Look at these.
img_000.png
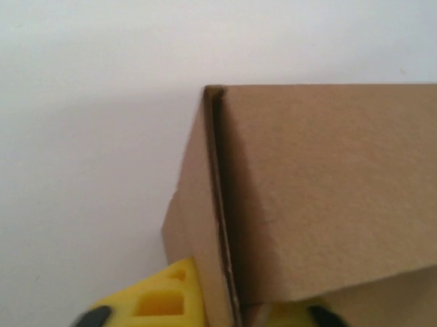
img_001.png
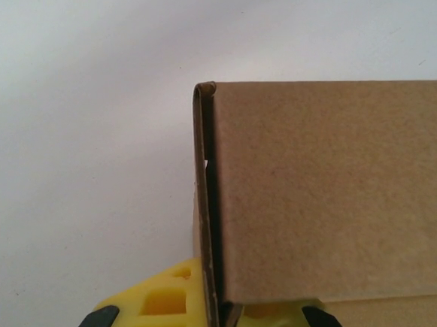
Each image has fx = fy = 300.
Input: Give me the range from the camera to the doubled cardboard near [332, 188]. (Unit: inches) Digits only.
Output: 2.8
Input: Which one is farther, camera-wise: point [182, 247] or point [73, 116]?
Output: point [73, 116]
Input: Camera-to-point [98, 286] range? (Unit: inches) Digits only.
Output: 4.9
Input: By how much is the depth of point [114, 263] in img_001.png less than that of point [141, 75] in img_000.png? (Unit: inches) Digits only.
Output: 1.9
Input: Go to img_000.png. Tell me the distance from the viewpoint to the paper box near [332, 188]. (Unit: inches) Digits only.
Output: 2.7
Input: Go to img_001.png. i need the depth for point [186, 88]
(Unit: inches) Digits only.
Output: 7.0
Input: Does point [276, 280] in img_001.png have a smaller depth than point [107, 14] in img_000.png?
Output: yes
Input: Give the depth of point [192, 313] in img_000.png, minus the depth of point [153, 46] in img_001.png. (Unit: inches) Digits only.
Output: -5.0
